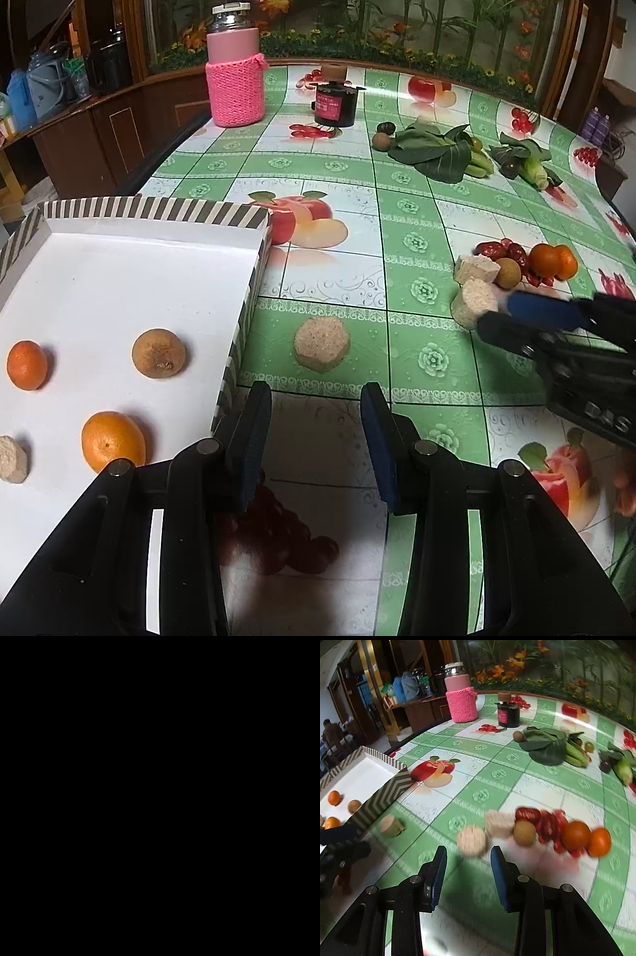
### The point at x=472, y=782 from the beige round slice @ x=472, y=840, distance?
The distance is about 10.2 cm.

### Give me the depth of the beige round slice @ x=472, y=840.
Estimated at 13.1 cm.

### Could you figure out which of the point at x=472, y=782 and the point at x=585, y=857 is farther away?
The point at x=472, y=782 is deeper.

